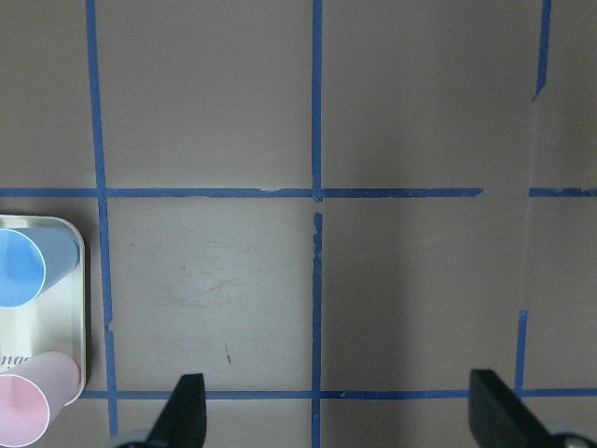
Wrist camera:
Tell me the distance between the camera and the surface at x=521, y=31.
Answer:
463 mm
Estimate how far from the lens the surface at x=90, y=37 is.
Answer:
460 mm
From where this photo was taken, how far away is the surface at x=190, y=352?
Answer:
504 mm
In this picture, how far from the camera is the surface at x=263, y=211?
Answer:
485 mm
